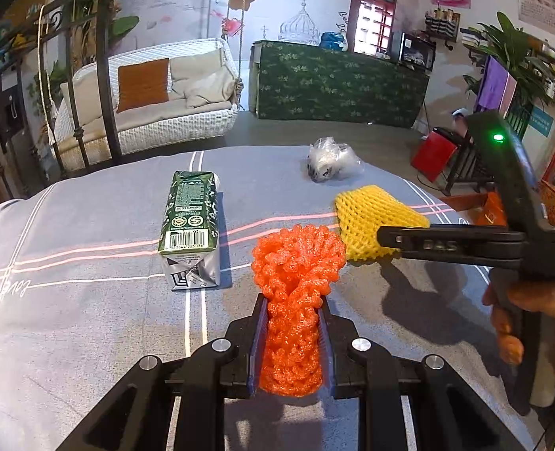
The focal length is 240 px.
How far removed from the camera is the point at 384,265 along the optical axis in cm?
21.3

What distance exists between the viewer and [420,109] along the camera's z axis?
2.219 meters

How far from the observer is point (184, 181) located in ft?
0.720

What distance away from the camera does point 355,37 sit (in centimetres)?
187.3

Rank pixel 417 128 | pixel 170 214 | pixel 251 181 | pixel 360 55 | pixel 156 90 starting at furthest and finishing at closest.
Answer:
pixel 417 128
pixel 360 55
pixel 156 90
pixel 251 181
pixel 170 214

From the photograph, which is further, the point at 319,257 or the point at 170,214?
the point at 170,214

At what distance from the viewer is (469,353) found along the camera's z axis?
13.5cm

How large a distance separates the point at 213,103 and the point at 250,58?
1.247 meters

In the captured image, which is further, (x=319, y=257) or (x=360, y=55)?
(x=360, y=55)

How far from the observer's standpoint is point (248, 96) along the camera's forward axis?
2146 millimetres

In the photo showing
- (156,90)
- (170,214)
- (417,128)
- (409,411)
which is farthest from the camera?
(417,128)

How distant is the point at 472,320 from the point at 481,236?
12.6 cm

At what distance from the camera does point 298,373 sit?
0.293ft

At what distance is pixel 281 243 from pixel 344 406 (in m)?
0.112

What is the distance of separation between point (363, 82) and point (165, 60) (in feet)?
5.652

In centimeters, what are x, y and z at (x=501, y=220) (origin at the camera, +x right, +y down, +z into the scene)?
(143.5, -5.7, 107.0)

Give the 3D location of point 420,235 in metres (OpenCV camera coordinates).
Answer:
(0.088, 0.005, 0.132)

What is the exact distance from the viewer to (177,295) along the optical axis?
179 mm

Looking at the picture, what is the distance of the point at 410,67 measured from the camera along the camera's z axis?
193.7 centimetres

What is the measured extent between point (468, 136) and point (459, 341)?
1.427 m

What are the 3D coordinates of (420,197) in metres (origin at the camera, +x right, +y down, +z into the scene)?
(0.198, -0.041, 0.298)

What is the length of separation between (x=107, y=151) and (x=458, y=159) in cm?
195.2
